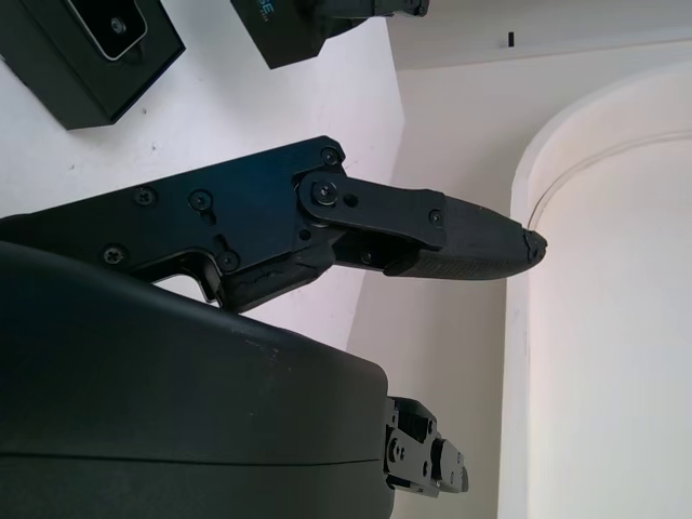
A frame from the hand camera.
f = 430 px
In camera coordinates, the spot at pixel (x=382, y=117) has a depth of 81 cm.
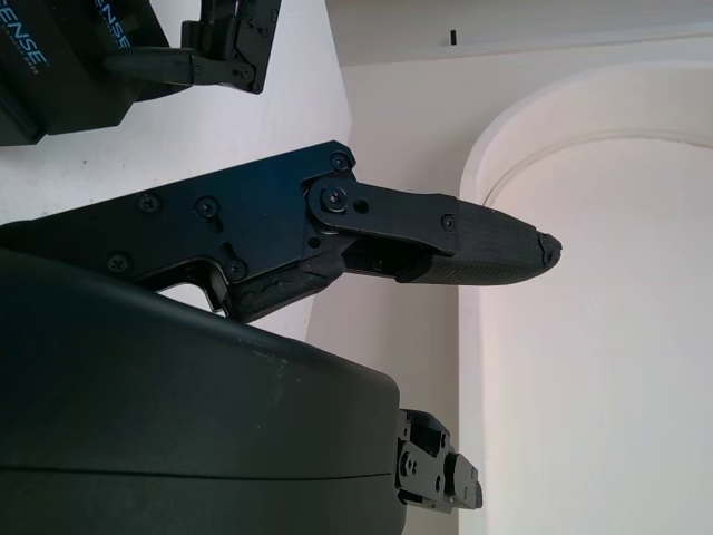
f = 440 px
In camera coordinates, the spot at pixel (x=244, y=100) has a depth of 49 cm.
